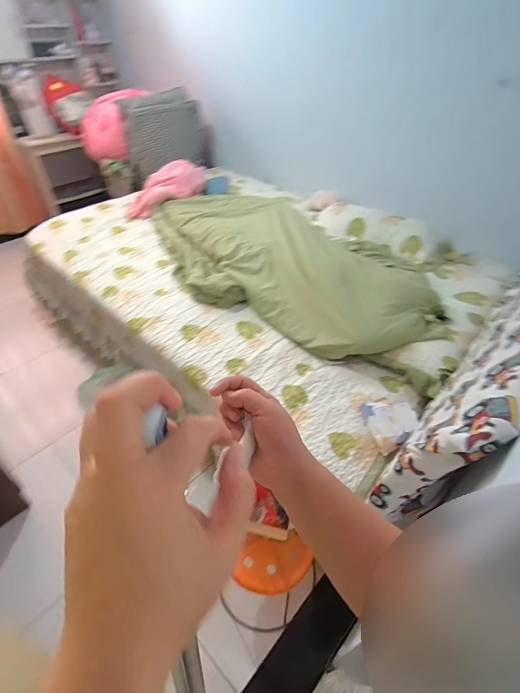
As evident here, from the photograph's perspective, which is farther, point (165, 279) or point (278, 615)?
point (165, 279)

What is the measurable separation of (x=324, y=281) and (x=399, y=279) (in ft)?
0.975

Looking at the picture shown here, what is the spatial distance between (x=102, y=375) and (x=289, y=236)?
1035 mm

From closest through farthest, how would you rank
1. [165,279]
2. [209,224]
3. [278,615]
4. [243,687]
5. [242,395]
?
[242,395]
[243,687]
[278,615]
[165,279]
[209,224]

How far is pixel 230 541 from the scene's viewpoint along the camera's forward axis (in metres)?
0.178

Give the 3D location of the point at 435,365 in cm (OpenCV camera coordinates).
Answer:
(54.1, 5.7, 111.4)

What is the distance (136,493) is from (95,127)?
2.870 meters

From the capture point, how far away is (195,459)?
6.96 inches

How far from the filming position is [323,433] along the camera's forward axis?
104.2 centimetres

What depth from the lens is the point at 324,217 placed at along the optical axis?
6.123 feet

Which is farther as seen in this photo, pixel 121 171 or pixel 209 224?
pixel 121 171

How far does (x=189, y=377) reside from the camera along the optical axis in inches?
49.72

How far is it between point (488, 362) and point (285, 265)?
934 mm

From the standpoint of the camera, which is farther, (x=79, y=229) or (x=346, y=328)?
(x=79, y=229)

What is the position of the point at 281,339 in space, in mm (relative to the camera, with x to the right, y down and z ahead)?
(78, -25, 1349)

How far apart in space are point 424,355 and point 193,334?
0.807 metres

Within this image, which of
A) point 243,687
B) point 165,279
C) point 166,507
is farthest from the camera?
point 165,279

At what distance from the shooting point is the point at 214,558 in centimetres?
17.2

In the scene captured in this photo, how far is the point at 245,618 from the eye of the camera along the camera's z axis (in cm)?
114.6

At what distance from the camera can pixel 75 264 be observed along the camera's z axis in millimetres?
1724

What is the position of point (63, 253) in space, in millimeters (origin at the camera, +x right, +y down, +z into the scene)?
(-974, -460, 1793)

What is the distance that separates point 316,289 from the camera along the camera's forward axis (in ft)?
4.429

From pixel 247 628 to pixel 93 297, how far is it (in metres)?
1.359
